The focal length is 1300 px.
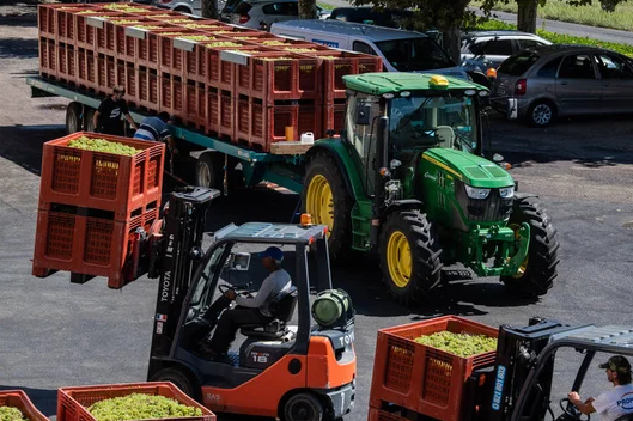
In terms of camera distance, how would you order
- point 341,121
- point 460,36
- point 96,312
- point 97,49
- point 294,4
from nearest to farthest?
point 96,312
point 341,121
point 97,49
point 460,36
point 294,4

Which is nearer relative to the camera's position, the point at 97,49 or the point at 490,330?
the point at 490,330

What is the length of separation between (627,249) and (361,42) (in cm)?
877

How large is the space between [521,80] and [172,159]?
8.40 metres

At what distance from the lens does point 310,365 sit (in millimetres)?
11194

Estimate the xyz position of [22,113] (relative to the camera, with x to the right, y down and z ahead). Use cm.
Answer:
(-614, -203, 2715)

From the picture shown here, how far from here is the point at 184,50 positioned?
20.0m

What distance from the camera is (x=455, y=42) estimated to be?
2794 cm

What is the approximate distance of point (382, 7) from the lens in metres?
28.8

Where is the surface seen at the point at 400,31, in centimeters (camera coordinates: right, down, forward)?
(165, -351, 2560)

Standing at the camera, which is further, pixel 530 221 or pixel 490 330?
pixel 530 221

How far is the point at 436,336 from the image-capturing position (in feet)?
32.4

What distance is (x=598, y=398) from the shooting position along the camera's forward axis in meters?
8.41

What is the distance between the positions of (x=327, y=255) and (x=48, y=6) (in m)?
14.3

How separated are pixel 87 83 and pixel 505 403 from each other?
1565 centimetres

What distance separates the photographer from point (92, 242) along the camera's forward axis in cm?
1223

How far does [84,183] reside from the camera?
1224 centimetres

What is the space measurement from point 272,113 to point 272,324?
7.12 meters

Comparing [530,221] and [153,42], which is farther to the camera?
[153,42]

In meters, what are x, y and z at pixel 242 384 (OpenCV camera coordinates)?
(-0.65, 1.53, 11.45)

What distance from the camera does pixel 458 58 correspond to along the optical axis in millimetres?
28021

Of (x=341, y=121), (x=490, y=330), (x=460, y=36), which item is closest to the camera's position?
(x=490, y=330)

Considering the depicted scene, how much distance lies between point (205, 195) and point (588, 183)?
11625 mm
